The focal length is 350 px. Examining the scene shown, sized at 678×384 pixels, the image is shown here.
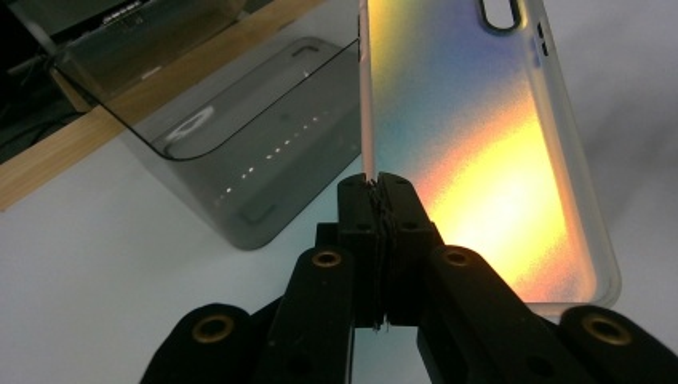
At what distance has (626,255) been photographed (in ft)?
0.701

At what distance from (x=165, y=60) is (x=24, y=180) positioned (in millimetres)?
187

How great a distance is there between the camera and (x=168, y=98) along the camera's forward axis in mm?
334

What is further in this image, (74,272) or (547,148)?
(74,272)

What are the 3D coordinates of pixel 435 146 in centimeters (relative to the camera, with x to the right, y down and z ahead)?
(3.1, -1.5, 11.2)

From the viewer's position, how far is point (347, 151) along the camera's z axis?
264 millimetres

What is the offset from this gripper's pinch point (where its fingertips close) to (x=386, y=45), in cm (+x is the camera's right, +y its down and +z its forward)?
(0.9, -6.6, 2.4)

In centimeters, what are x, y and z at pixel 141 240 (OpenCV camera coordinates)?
(-14.7, 3.6, 25.7)

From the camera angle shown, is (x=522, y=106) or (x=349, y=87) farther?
(x=349, y=87)

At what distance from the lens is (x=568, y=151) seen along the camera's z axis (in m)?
0.101

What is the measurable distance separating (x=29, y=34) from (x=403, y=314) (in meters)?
1.749

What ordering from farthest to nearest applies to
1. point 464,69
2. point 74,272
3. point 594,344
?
point 74,272 > point 464,69 > point 594,344

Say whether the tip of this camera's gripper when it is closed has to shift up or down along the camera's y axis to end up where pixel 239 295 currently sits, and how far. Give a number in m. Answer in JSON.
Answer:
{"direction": "down", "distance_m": 0.059}

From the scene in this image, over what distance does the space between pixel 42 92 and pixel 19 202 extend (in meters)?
1.643

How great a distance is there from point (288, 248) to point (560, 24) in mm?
356

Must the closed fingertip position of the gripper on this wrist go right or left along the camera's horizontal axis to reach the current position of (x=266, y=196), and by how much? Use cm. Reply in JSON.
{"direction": "left", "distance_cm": 5.4}

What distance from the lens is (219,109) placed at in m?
0.335

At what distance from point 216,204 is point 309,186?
0.071 m

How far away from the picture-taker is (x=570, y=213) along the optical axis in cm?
9.5

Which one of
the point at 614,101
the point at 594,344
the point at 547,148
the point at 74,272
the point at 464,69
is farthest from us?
the point at 614,101

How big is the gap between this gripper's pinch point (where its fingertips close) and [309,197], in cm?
14.3

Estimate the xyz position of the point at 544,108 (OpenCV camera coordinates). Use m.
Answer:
(0.065, -0.027, 0.109)

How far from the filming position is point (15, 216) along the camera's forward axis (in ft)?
0.929

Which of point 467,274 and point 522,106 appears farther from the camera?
point 522,106

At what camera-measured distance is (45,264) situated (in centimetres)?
25.4

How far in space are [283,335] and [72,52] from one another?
281 mm

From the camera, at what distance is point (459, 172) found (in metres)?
0.107
